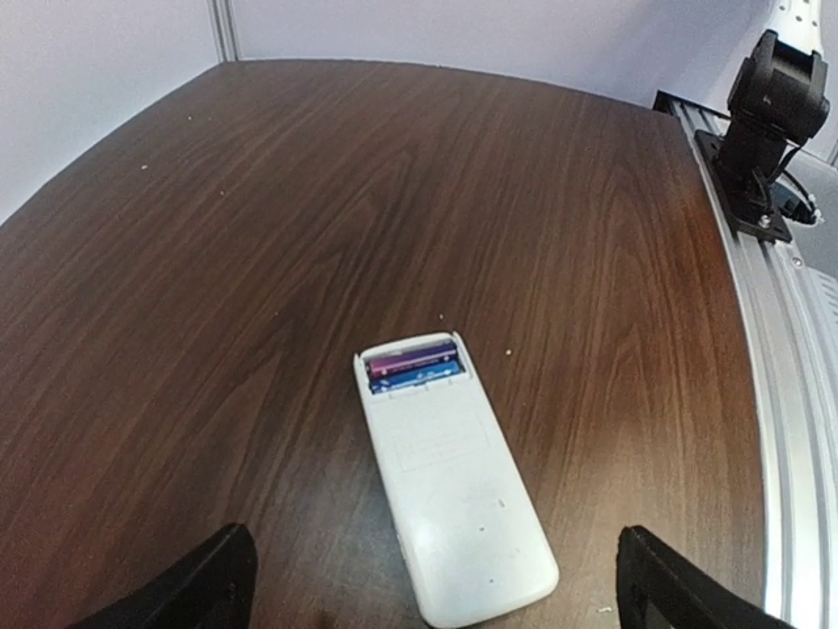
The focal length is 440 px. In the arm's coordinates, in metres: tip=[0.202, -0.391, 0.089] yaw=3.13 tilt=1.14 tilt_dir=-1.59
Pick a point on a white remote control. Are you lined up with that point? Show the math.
White remote control: pixel (475, 549)
Spot straight below the gripper: (432, 587)
Gap right in the image ~ 0.016 m
Gap up in the image ~ 0.015 m
Image right, in the arm's axes = (cos(yaw), sin(yaw)) = (cos(3.13), sin(3.13)) = (-1.000, 0.012)
Image up, in the arm's axes = (-sin(yaw), cos(yaw)) = (-0.012, -1.000)
Move = gap right * image right + gap up * image up = 0.016 * (-1.000, 0.012) + 0.015 * (-0.012, -1.000) = (-0.016, -0.015) m
Goal = tip + move = (0.202, -0.391) + (-0.016, -0.015) = (0.186, -0.406) m
Distance to move = sqrt((-0.016)**2 + (-0.015)**2) = 0.022 m
Lined up (within 0.02 m)? 0.022 >= 0.02, so no
